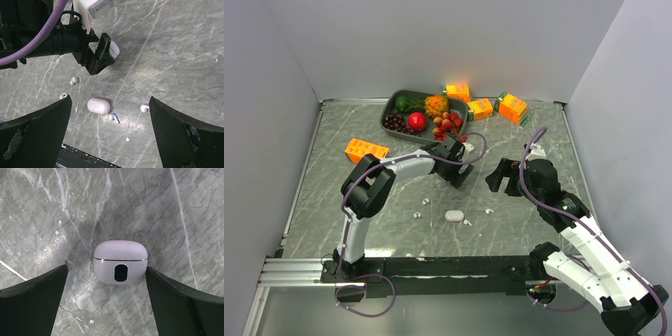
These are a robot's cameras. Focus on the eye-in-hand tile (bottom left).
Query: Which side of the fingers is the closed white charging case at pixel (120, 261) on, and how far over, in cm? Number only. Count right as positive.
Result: +1.4
